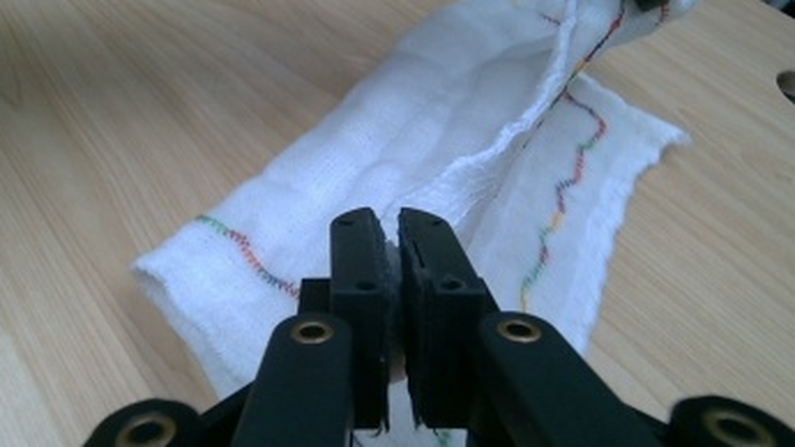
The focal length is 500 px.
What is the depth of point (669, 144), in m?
0.27
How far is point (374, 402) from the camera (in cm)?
7.8
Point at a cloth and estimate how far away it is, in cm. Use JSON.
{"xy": [468, 93], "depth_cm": 24.9}
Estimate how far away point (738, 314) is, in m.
0.21
